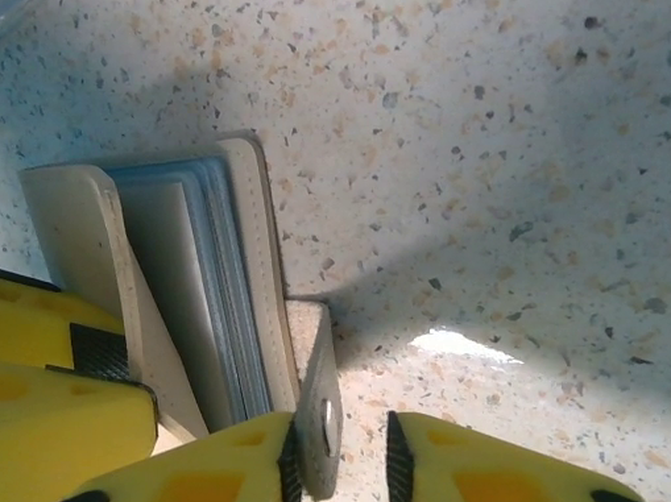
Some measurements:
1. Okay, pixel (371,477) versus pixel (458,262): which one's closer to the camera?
pixel (458,262)
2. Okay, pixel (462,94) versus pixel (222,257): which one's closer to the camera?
pixel (462,94)
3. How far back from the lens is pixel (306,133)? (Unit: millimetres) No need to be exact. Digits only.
116
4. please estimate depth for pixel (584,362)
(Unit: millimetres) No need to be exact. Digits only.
102
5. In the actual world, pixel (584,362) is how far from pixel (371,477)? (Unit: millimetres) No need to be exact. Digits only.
64
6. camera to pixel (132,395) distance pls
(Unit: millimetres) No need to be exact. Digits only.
103
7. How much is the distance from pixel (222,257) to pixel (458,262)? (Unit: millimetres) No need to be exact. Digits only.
54
